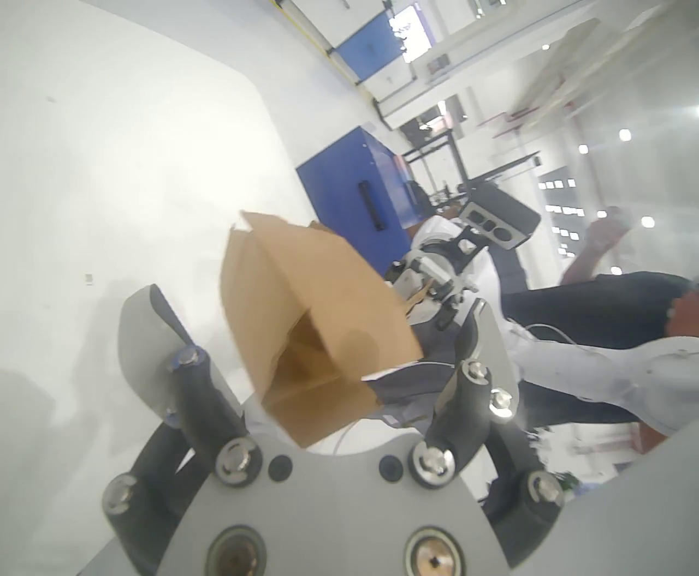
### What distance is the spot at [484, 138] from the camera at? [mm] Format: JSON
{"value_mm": 6183}

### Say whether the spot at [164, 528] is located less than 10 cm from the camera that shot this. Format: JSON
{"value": true}

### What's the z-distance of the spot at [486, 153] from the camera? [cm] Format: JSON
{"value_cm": 616.3}

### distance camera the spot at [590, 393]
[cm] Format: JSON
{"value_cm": 42.1}

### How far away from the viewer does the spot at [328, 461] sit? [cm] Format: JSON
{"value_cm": 6.1}

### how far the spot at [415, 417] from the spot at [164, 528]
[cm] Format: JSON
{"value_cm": 91.5}

